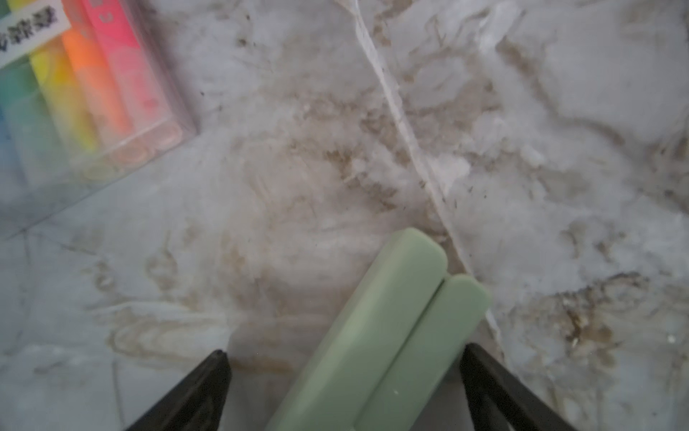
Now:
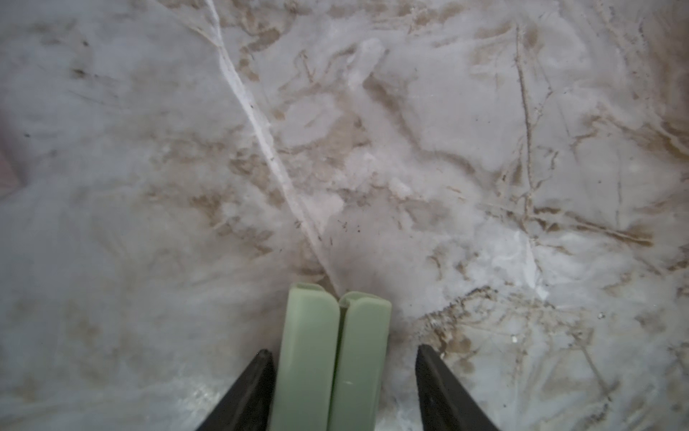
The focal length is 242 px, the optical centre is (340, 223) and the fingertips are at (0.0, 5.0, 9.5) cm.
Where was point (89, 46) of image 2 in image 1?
[250, 19]
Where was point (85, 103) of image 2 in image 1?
[245, 67]
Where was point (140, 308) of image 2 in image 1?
[278, 246]
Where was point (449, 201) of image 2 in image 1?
[590, 173]
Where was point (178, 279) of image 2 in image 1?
[311, 224]
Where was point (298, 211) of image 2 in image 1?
[423, 171]
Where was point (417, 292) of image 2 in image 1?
[548, 267]
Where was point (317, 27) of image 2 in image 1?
out of view
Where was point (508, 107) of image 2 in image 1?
[671, 70]
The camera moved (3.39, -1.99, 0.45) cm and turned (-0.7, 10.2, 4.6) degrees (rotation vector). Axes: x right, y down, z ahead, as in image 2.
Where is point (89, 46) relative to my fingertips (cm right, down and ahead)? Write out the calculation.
Match in image 1: (250, 19)
Lens distortion: small
Corrected for the turn = (250, 19) rotated by (0.7, -10.2, -4.6) degrees = (177, 4)
Disparity in x = 177 - 89 = 88 px
Pixels from centre = 177 - 340 = -163 px
Depth = (focal length · move right - pixels from centre · move ahead) / disparity = (242 · 3.39 - (-163) · 0.45) / 88 = (820.38 - (-73.35)) / 88 = 893.73 / 88 = 10.2 cm
Right of the camera ≈ -10.6 cm
Down from the camera ≈ -7.1 cm
Offset = (right, down, depth) - fingertips = (-10.6, -7.1, 10.2) - (0.0, 5.0, 9.5) = (-10.6, -12.1, 0.7) cm
Is that point where the fingertips would close? no
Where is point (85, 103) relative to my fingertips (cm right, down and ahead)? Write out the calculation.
Match in image 1: (245, 67)
Lens distortion: small
Corrected for the turn = (245, 67) rotated by (0.7, -10.2, -4.6) degrees = (176, 58)
Disparity in x = 176 - 85 = 91 px
Pixels from centre = 176 - 340 = -164 px
Depth = (focal length · move right - pixels from centre · move ahead) / disparity = (242 · 3.39 - (-164) · 0.45) / 91 = (820.38 - (-73.8)) / 91 = 894.18 / 91 = 9.8 cm
Right of the camera ≈ -10.4 cm
Down from the camera ≈ -4.6 cm
Offset = (right, down, depth) - fingertips = (-10.4, -4.6, 9.8) - (0.0, 5.0, 9.5) = (-10.4, -9.6, 0.3) cm
Is that point where the fingertips would close? no
